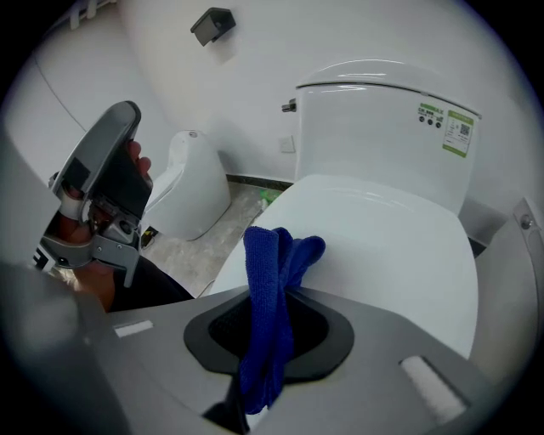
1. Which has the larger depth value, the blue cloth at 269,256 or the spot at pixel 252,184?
The spot at pixel 252,184.
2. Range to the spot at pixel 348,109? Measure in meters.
Roughly 0.169m.
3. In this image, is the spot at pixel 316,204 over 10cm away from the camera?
Yes.
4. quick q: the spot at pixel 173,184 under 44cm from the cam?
No.
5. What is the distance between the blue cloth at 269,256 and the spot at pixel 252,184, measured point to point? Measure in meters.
Roughly 1.060m.
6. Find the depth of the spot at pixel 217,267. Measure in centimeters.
Roughly 70.6cm.
